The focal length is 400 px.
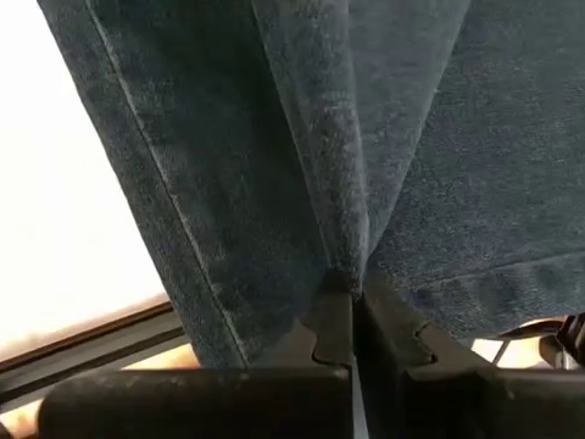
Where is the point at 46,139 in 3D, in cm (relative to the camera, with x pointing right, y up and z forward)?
(-11.4, 3.7, 18.8)

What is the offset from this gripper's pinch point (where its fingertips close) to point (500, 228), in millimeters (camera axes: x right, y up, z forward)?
(61, 16, 35)

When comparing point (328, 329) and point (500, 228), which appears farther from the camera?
point (500, 228)

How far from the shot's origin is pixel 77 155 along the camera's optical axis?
0.635 ft

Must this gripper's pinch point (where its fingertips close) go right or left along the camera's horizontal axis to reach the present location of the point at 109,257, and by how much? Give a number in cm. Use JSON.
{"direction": "left", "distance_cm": 11.4}

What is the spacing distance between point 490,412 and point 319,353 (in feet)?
0.097

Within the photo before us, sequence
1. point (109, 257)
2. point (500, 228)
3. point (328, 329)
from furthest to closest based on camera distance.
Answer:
point (109, 257) → point (500, 228) → point (328, 329)

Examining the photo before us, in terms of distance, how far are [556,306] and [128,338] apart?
214mm

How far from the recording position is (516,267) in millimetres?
140

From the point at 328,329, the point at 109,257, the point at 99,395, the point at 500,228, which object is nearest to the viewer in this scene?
the point at 99,395

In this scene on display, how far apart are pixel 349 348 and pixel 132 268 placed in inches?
7.20

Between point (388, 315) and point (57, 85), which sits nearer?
point (388, 315)

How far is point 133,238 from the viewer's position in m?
0.214

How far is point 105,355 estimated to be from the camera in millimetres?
225

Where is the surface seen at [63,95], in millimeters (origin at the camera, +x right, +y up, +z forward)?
(-103, 56, 183)

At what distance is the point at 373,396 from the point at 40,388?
0.215m

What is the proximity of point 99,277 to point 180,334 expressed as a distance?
0.183 ft

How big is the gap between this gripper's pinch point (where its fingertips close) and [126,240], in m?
0.148

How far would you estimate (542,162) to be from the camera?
0.147m

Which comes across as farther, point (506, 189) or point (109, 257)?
point (109, 257)

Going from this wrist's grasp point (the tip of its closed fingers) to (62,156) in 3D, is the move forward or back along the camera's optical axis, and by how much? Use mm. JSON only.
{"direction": "forward", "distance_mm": 84}

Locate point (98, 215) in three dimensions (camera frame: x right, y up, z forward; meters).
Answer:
(-0.099, 0.002, 0.205)

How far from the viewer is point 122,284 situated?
22.2cm

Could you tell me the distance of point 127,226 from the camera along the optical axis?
0.691 ft

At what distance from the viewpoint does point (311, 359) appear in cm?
6.0

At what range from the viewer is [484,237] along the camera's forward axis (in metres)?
0.142
